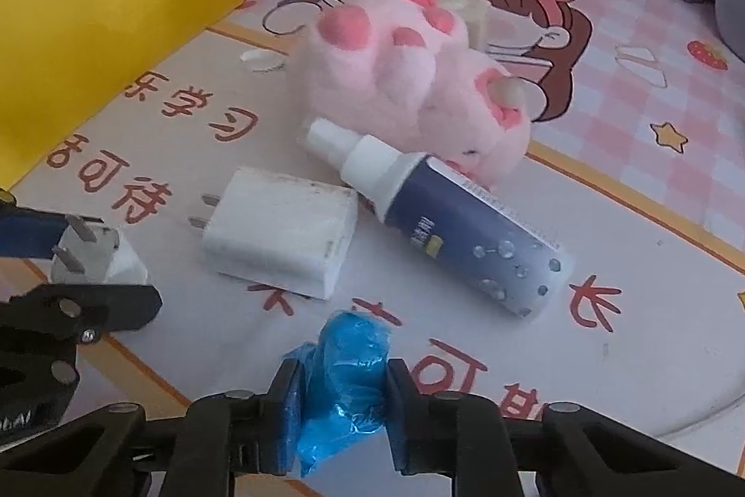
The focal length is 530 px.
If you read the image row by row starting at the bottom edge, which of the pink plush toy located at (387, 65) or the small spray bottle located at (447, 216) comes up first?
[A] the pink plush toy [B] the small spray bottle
B
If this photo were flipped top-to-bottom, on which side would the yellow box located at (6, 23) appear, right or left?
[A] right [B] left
B
